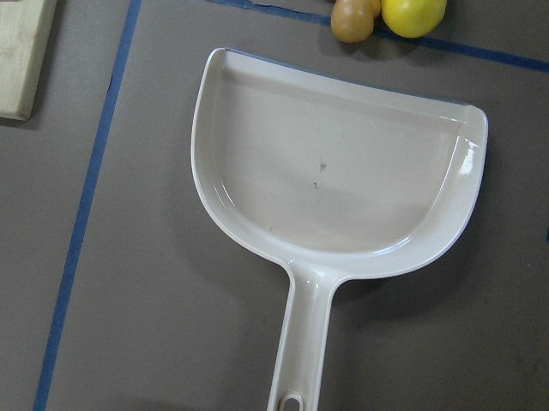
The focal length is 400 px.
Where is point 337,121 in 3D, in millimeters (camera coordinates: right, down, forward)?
(54, -74, 342)

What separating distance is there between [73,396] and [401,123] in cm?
35.4

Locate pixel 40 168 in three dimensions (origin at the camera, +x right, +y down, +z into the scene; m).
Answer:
(-0.199, -0.034, 0.338)

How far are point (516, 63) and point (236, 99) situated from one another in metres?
0.252

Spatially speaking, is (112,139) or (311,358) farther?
(112,139)

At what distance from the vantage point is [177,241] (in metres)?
0.334

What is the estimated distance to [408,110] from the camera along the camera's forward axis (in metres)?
0.343

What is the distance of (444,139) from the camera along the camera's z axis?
341mm

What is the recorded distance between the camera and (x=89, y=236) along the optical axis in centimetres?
33.3

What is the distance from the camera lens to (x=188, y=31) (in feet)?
1.151

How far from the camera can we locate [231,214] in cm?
32.8

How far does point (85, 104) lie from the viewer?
34.4 cm

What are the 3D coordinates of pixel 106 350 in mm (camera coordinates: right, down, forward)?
(-137, 117, 325)

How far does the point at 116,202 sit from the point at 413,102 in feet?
0.876

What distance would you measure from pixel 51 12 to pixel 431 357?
0.439 metres

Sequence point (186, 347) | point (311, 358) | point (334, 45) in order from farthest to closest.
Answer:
point (334, 45) → point (186, 347) → point (311, 358)

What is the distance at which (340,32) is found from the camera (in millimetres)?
334

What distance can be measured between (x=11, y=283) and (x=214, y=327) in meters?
0.172

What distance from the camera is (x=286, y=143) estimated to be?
33.9 centimetres

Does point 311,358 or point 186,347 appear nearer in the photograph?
point 311,358

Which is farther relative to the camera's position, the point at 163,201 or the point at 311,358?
the point at 163,201

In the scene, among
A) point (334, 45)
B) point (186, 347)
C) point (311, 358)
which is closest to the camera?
point (311, 358)

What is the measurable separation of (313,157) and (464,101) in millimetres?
144
